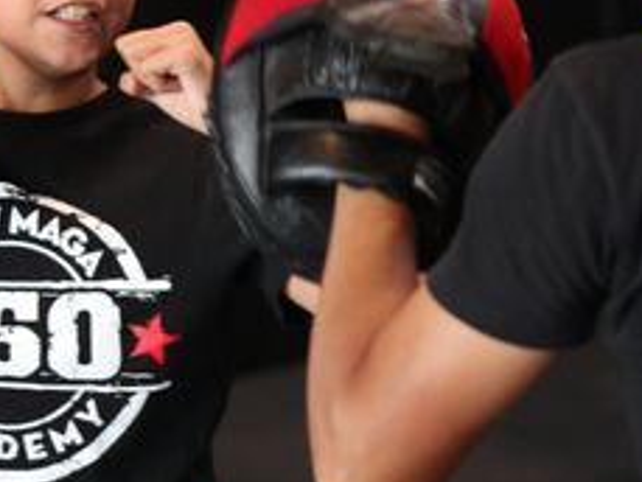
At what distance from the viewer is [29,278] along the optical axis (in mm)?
3394

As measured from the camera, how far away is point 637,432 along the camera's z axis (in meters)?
2.43

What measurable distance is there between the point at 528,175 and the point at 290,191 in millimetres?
328

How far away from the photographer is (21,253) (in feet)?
11.2

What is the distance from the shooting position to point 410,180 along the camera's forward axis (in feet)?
8.15

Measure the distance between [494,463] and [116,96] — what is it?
539 cm

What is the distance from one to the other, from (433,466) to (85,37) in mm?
1095

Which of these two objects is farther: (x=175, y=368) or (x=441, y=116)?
(x=175, y=368)

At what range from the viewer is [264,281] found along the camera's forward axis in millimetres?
3335

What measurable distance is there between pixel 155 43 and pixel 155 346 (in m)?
0.27

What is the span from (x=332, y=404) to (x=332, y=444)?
3 cm

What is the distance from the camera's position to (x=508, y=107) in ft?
8.86

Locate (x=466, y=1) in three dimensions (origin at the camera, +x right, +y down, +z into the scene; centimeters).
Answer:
(10, -16, 263)

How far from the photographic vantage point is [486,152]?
7.79ft

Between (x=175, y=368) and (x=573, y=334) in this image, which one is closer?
(x=573, y=334)

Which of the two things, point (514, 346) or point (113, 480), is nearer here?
point (514, 346)

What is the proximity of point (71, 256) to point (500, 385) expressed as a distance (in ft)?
3.55

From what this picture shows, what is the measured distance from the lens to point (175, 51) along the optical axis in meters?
3.30

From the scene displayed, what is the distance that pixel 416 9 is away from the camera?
2535 millimetres

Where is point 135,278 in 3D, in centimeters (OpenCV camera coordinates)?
(-16, 3, 339)

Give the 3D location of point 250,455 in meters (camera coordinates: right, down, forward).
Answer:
(-0.16, 0.49, 8.95)
